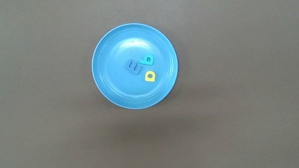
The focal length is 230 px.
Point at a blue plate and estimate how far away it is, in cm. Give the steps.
Position in the image: (114, 88)
Edges: (104, 36), (165, 96)
Size in the image = √((165 - 104)² + (96 - 36)²) = 86 px
Real size ≈ 19.7 cm
Distance = focal length · real size / size in the image = 230 · 19.7 / 86 = 52.7 cm
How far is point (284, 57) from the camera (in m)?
0.541
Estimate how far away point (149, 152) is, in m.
0.589
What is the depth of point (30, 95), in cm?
56.5
